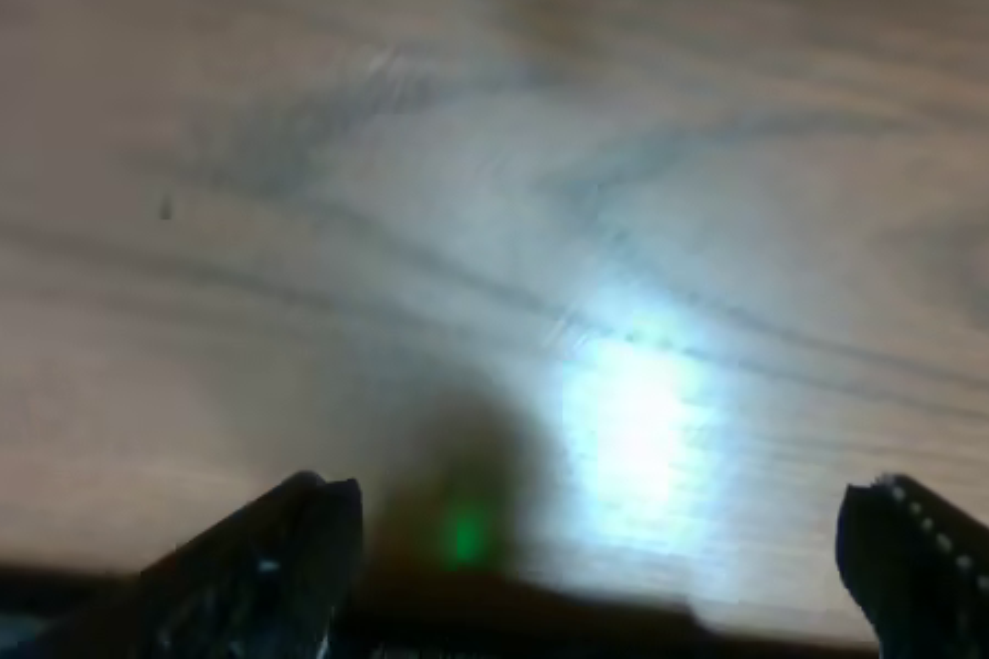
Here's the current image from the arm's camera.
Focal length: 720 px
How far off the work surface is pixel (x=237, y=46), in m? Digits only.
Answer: 0.000
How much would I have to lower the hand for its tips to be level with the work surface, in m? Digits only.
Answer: 0.121
